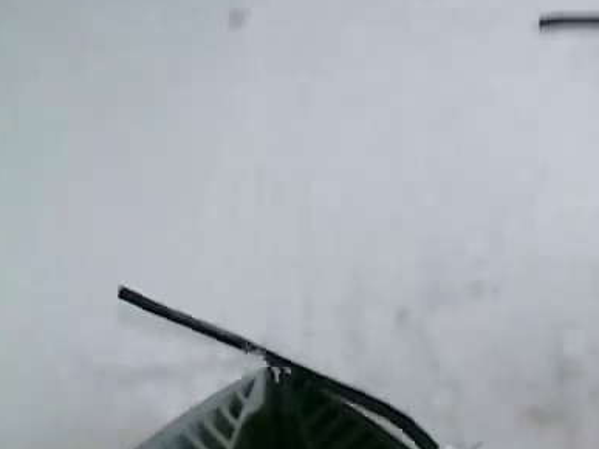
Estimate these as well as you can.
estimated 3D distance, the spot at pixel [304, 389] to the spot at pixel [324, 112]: 226mm
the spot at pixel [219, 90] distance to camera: 357mm
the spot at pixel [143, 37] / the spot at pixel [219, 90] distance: 71mm
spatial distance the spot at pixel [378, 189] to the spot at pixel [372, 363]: 80mm
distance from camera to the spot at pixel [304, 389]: 120mm
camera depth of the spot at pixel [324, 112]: 331mm
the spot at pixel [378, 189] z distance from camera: 297mm
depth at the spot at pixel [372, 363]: 251mm
